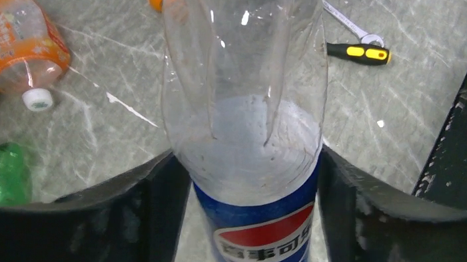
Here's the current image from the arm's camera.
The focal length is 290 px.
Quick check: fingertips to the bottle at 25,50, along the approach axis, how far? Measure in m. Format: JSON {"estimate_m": 0.219}
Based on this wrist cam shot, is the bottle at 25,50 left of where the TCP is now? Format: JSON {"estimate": true}
